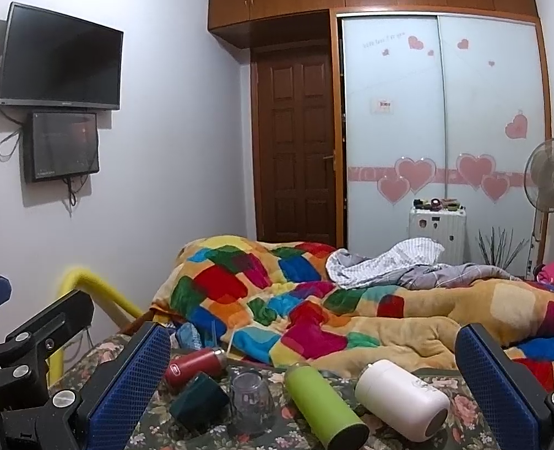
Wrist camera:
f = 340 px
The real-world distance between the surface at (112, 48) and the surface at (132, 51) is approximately 0.3 metres.
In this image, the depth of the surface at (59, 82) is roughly 1.2 metres.
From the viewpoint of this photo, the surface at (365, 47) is 2.1 metres away.
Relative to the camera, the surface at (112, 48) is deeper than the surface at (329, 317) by 0.5 metres.
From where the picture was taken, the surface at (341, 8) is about 2.1 metres away.
